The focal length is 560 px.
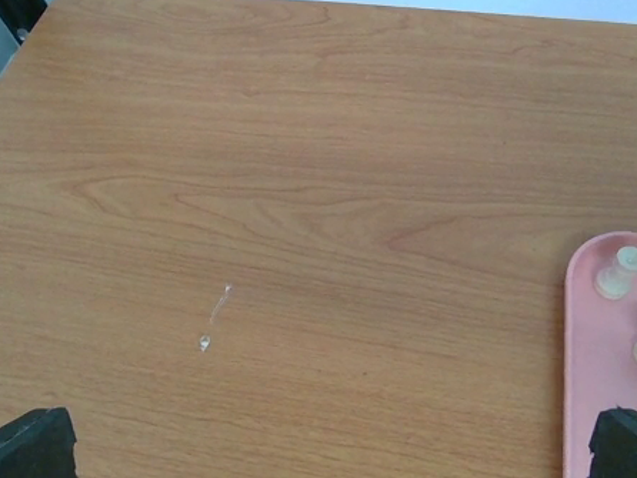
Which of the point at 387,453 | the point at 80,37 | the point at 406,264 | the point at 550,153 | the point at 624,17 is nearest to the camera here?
the point at 387,453

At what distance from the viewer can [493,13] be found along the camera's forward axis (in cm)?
41.8

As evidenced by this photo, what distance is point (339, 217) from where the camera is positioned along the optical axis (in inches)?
13.08

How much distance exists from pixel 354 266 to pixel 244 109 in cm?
14.5

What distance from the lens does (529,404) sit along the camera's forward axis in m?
0.267

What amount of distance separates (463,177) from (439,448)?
16.1 cm

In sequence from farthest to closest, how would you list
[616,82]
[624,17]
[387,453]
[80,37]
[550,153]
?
[80,37]
[624,17]
[616,82]
[550,153]
[387,453]

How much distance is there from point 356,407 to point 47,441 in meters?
0.203

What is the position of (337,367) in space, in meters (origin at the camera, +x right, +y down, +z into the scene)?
(0.010, 0.066, 0.285)

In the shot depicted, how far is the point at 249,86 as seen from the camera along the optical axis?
1.302 feet

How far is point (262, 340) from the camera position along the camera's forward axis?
296 millimetres

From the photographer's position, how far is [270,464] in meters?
0.263

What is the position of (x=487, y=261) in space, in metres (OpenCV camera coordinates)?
(0.094, 0.013, 0.309)

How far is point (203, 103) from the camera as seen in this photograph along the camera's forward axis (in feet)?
1.286

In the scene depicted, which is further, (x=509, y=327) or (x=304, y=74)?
(x=304, y=74)

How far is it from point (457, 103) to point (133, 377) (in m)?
0.263

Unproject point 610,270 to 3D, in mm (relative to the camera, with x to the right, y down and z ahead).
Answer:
(150, 16, 283)

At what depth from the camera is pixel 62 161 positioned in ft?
1.226

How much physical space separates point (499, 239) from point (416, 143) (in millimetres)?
84

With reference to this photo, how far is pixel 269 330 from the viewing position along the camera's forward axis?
29.9cm

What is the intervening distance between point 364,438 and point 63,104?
31.3 centimetres

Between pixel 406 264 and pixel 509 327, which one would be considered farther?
pixel 406 264
